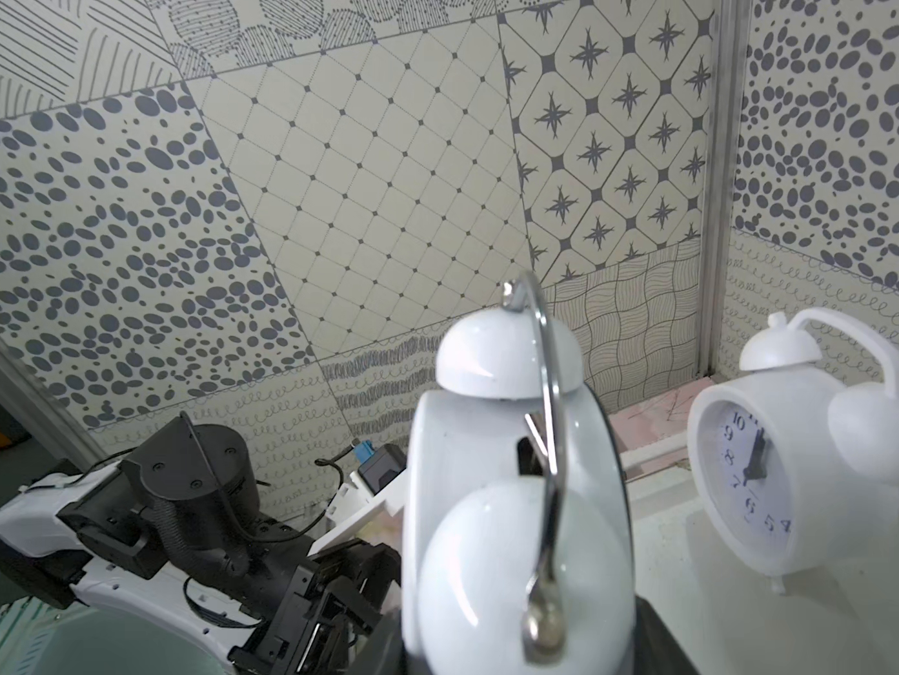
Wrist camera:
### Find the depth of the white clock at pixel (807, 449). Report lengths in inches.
Depth: 6.6 in.

